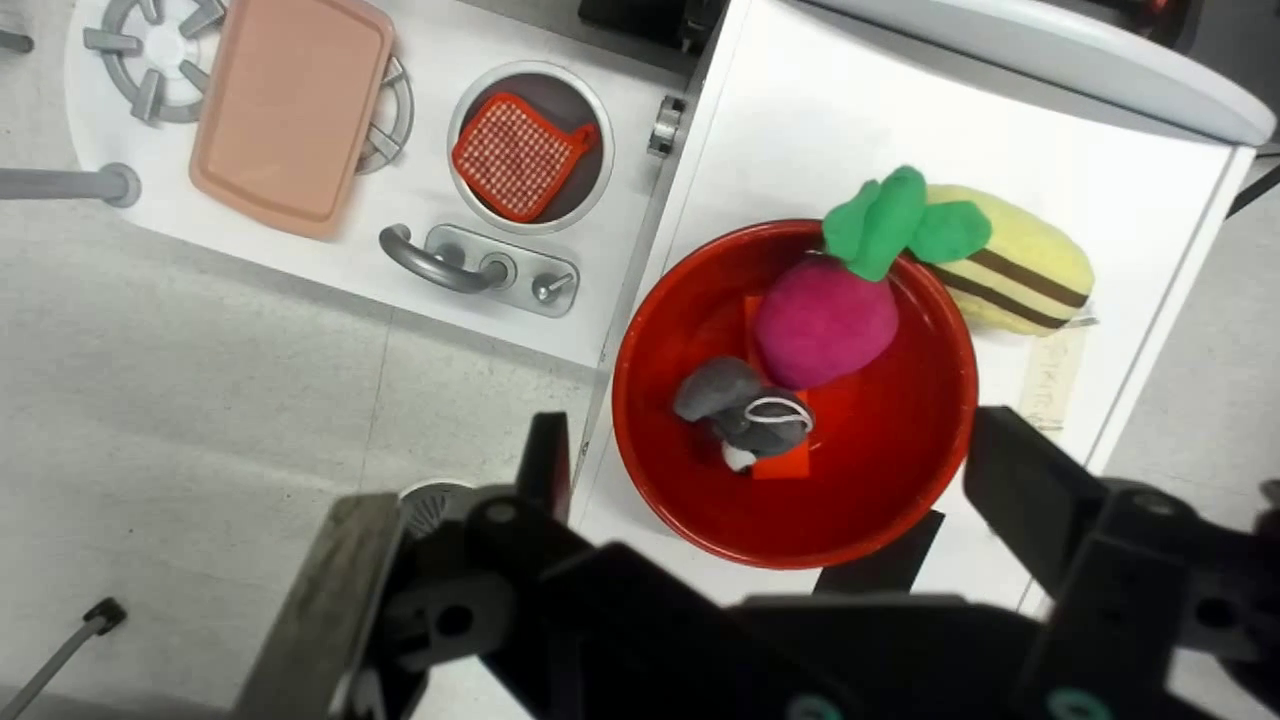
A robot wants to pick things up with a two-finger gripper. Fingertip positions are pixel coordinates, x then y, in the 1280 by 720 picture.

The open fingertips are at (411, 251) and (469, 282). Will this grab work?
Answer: No

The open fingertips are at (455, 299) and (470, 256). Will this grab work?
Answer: Yes

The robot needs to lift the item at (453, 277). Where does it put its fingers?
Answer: [[423, 284], [443, 243]]

